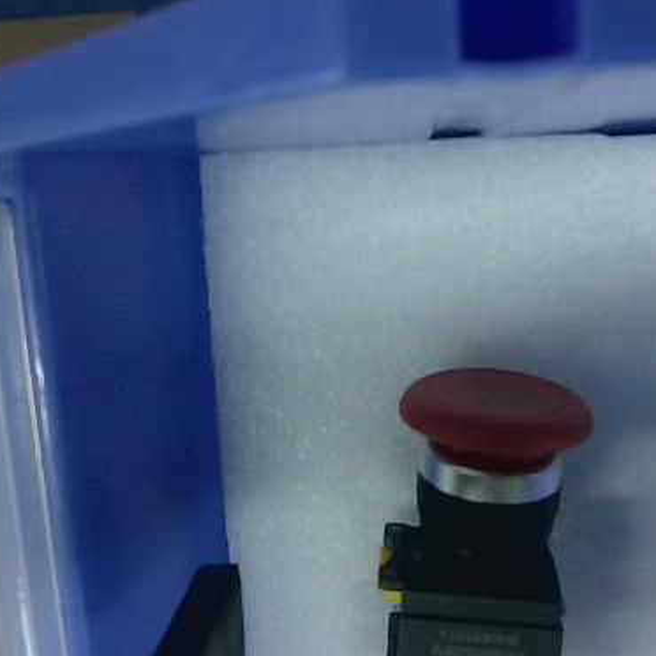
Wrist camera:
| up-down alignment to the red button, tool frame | 1.3 in up |
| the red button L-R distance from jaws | 0.2 in right |
